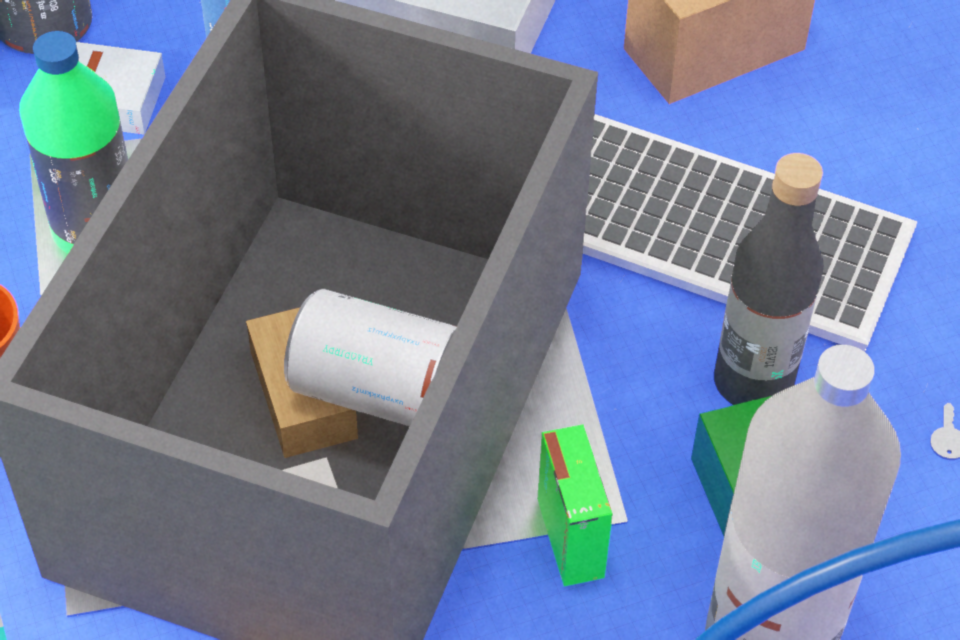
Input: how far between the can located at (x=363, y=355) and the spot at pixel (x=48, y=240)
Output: 0.33 m
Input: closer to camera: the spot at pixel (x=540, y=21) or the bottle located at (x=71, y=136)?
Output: The bottle located at (x=71, y=136)
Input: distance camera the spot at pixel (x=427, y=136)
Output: 1.39 m
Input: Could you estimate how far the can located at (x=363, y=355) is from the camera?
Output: 1.29 m
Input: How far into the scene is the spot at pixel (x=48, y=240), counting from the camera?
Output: 1.49 m
